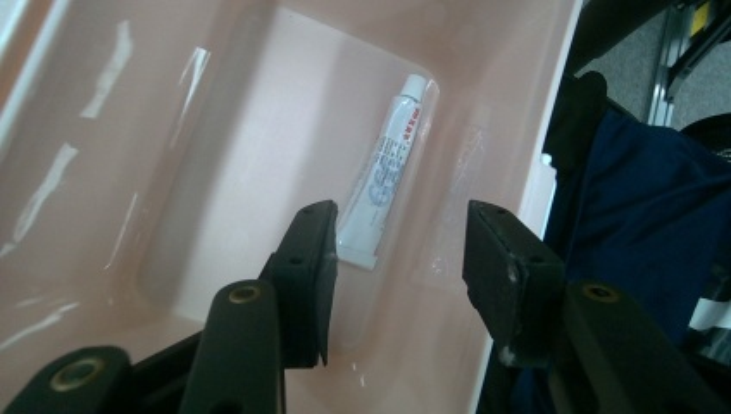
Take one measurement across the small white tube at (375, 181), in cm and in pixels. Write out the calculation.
True span ≈ 13.3 cm
Edge pixels: (350, 261), (410, 74)
Span in the image = √((410 - 350)² + (261 - 74)²) = 196 px
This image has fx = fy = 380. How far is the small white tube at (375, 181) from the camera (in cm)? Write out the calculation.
Depth = focal length × true span / span in the image = 380 × 13.3 / 196 = 25.8 cm
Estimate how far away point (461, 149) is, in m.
0.215
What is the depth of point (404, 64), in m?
0.262
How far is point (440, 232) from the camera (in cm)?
21.1
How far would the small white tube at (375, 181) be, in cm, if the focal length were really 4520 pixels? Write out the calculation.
Depth = focal length × true span / span in the image = 4520 × 13.3 / 196 = 306.7 cm
